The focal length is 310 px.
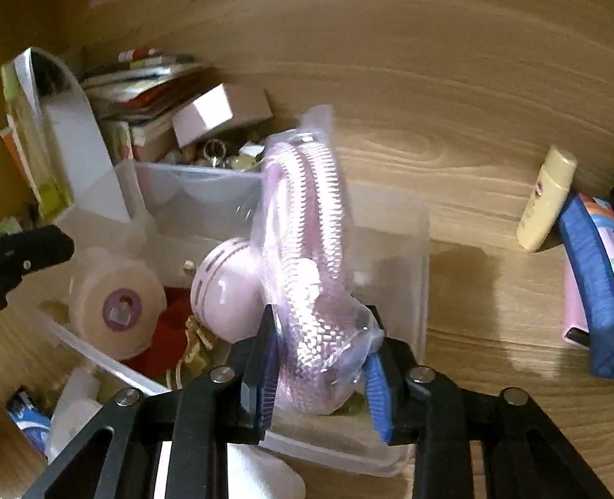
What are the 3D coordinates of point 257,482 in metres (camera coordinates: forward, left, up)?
(0.095, 0.020, -0.089)

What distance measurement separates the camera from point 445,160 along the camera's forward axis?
278 millimetres

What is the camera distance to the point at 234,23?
25.0 cm

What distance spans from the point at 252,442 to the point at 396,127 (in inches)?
11.11

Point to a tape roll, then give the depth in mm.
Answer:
(117,302), 164 mm

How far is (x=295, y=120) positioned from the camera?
0.305 metres

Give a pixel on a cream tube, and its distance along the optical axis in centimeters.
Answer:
[545, 199], 21.3 centimeters

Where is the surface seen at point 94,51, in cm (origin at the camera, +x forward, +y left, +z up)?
(30.6, 30.7, 27.7)

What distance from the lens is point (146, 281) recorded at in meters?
0.178

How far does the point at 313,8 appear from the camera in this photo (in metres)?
0.221

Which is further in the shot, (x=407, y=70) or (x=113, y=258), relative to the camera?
(x=407, y=70)

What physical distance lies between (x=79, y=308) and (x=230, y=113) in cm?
19.0

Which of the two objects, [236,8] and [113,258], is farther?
[236,8]

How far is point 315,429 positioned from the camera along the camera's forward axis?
0.158m

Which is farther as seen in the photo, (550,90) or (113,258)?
(550,90)

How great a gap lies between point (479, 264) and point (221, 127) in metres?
0.257

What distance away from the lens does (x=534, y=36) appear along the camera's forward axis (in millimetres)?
165

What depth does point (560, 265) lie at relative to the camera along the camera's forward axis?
0.769 feet

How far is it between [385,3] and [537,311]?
0.939 feet
